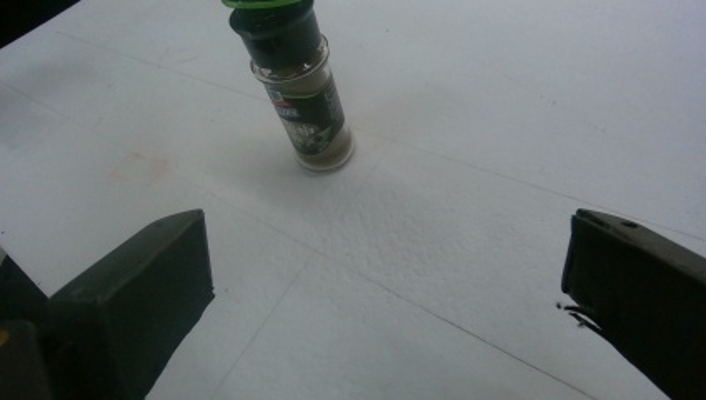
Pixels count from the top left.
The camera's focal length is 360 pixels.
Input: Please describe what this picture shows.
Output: The picture shows a small dark-capped spice bottle standing on a white surface marked with thin lines, with two dark gripper fingers reaching in from the left and right edges.
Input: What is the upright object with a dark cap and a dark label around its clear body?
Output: It appears to be a small spice bottle.
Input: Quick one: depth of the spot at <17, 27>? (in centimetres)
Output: 48.6
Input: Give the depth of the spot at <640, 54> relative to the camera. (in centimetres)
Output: 24.6
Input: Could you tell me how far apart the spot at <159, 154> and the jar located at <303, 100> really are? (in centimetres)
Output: 16.1
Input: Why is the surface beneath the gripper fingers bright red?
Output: The surface is not bright red; it is white or pale grey.
